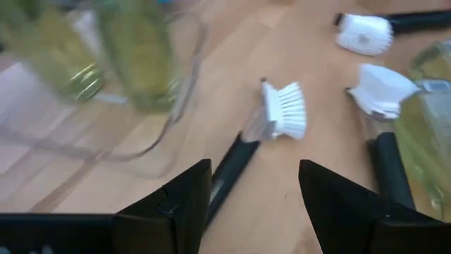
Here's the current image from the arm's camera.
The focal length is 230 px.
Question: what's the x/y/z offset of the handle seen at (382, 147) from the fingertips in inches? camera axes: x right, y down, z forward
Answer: (7.2, 0.1, 6.7)

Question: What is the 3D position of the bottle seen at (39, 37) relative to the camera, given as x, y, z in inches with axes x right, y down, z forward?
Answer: (-7.9, -3.9, 9.5)

